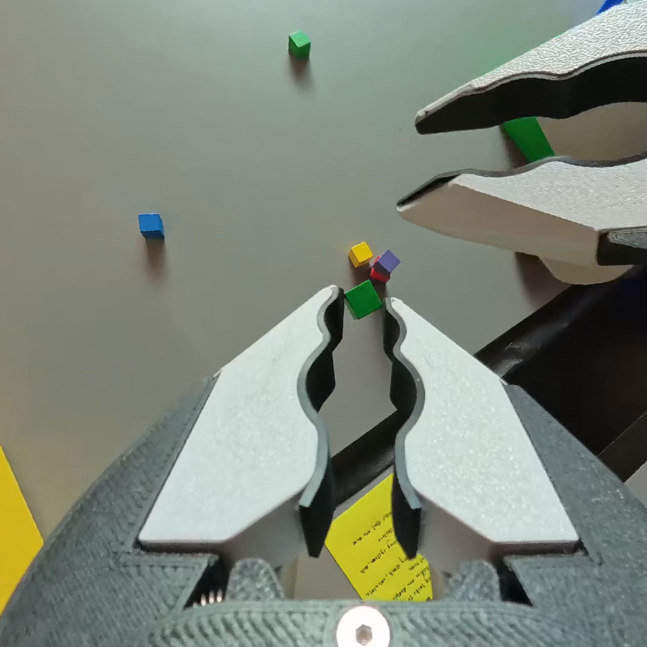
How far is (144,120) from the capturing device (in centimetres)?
27.0

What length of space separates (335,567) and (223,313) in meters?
0.152

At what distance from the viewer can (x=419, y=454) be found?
7.6 cm

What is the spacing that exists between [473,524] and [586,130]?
0.140 metres

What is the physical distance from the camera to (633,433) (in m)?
0.267

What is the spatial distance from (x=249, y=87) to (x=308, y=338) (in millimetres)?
234

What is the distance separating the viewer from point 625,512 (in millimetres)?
62

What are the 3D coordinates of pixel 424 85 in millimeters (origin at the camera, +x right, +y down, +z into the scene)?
(74, -166, 306)

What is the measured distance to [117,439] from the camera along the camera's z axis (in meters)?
0.228

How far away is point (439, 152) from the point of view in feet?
0.969

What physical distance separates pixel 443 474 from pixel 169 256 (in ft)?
0.717

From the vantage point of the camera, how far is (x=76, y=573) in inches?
2.47

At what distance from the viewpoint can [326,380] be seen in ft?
0.327

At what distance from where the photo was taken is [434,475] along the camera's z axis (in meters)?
0.071

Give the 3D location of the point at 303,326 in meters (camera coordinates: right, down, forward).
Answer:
(-0.004, 0.001, 0.115)

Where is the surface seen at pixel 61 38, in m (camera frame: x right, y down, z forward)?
(-0.146, -0.161, 0.274)
